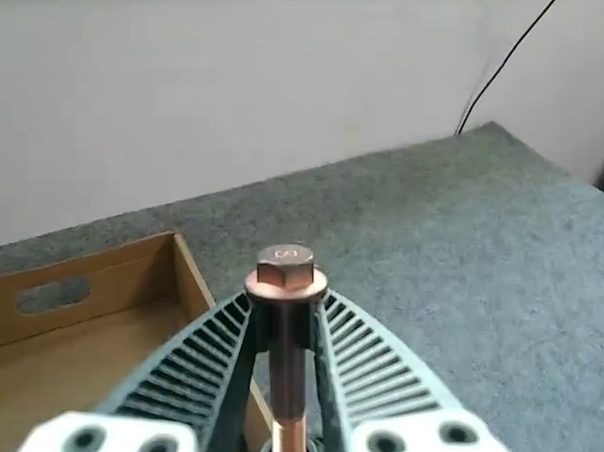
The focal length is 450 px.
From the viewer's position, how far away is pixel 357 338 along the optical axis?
98 millimetres

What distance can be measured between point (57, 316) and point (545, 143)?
32.18 inches

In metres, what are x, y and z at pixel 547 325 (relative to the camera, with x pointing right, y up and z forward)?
(0.217, -0.088, 0.406)

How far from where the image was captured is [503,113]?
0.688 metres

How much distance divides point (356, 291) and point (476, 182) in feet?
0.877

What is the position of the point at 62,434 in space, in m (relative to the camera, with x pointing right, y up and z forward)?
(-0.038, -0.033, 0.072)

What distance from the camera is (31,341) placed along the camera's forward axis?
30.1 cm

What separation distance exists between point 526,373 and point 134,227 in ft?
1.157

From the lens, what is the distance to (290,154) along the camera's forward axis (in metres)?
0.499

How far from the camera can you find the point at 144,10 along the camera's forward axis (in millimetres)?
324

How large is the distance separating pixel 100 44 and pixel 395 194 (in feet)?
1.099

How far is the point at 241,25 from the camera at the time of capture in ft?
1.228

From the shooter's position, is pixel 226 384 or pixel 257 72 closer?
pixel 226 384

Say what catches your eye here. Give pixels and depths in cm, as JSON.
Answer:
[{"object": "copper bolt", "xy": [286, 277], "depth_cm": 11.0}]

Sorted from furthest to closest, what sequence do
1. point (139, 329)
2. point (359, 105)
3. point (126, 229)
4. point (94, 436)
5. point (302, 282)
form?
point (359, 105) > point (126, 229) > point (139, 329) > point (302, 282) > point (94, 436)

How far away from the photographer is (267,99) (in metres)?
0.436

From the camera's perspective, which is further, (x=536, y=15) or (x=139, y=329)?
(x=536, y=15)

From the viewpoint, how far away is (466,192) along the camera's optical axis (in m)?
0.549
